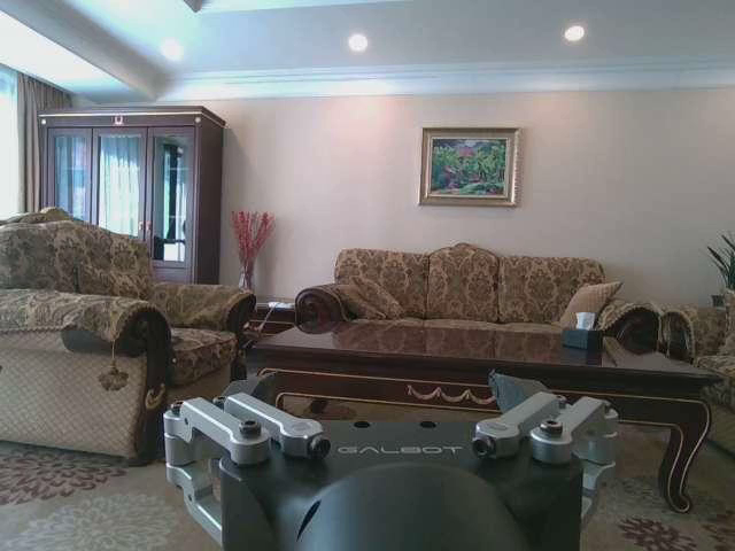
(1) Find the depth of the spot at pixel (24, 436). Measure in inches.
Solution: Around 70.9in
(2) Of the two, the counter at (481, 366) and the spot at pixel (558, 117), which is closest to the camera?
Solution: The counter at (481, 366)
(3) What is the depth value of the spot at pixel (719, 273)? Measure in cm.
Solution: Around 340.1cm
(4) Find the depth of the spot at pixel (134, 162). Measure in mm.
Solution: Around 3817mm
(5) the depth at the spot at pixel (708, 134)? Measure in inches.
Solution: Around 134.5in
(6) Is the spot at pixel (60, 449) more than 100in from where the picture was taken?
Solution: No
